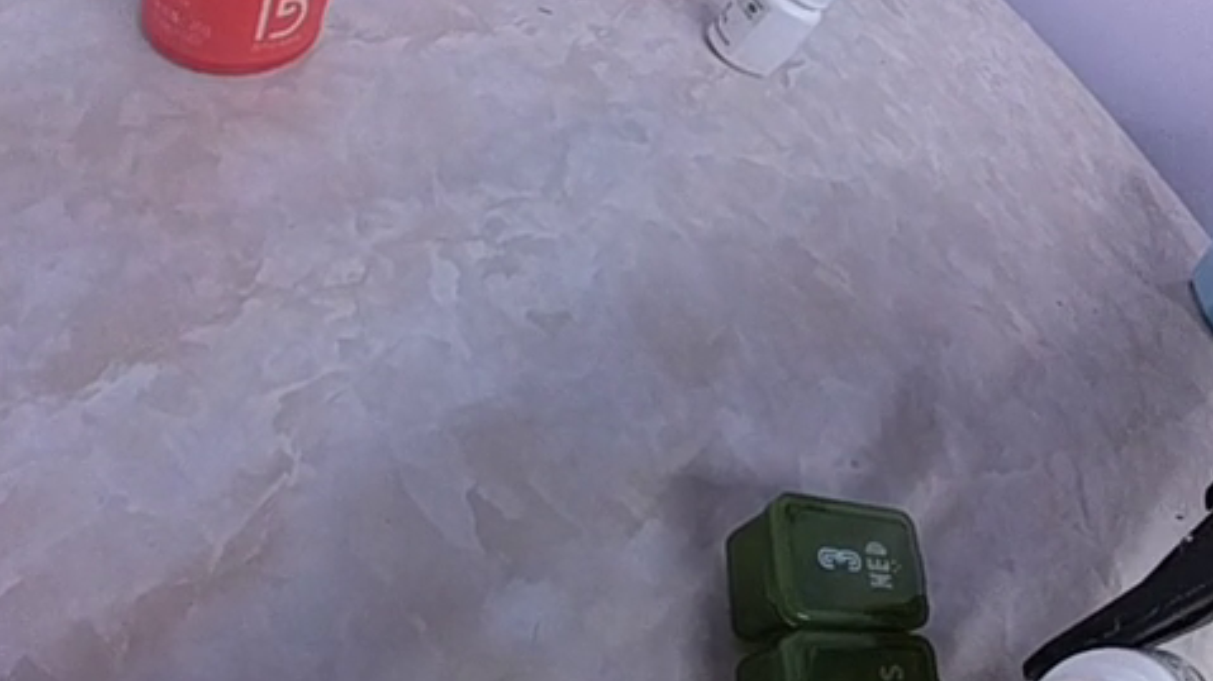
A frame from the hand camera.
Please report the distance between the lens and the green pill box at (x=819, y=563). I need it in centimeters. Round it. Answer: 18 cm
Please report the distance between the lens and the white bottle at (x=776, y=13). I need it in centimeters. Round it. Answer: 29 cm
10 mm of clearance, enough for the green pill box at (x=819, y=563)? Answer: no
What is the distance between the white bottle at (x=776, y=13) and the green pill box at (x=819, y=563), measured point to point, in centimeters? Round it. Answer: 21 cm
